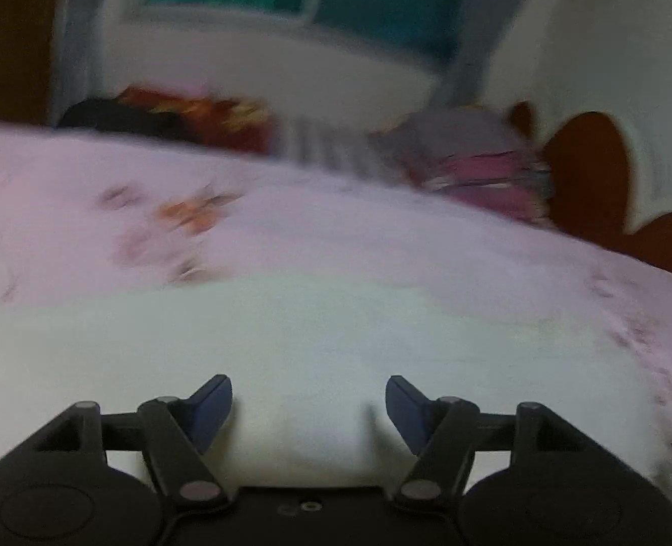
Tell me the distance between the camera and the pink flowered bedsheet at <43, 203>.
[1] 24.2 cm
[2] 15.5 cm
1
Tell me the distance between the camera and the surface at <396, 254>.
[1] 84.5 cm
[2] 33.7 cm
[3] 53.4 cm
2
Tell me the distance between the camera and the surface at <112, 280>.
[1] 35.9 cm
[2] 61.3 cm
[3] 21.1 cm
3
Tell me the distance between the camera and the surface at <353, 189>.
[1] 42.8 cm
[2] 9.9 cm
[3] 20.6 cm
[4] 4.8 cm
1
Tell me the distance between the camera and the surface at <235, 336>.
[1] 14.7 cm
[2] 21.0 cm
2
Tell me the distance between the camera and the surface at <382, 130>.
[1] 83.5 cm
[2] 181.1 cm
2
